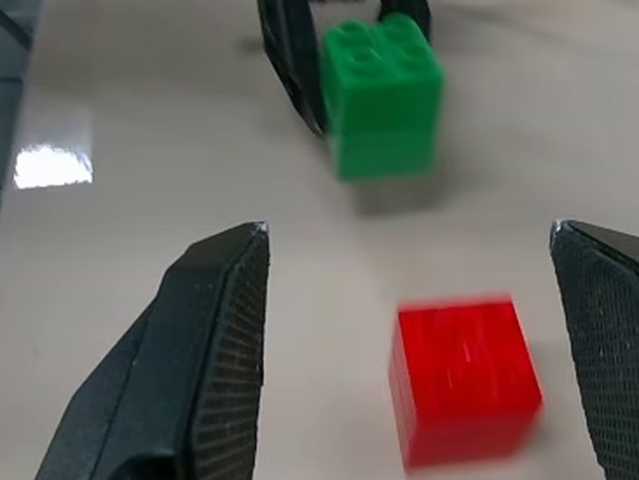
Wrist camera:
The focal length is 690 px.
[INFO] depth reading for the surface at (336, 110) (meters): 0.206
[INFO] the red cube at pixel (463, 381) to the surface at (74, 61) dist (meters): 0.205
[INFO] the red cube at pixel (463, 381) distance to camera (meters): 0.161
[INFO] depth margin the surface at (23, 260) over the surface at (168, 390) (meters): 0.158
[INFO] depth to the surface at (510, 458) (meters): 0.185
[INFO] more distant of the surface at (477, 48) / the surface at (245, 355): surface at (477, 48)
[INFO] sensor-to-surface at (74, 61) distance (meters): 0.278
[INFO] range the surface at (23, 260) to the surface at (477, 48) (meters): 0.192
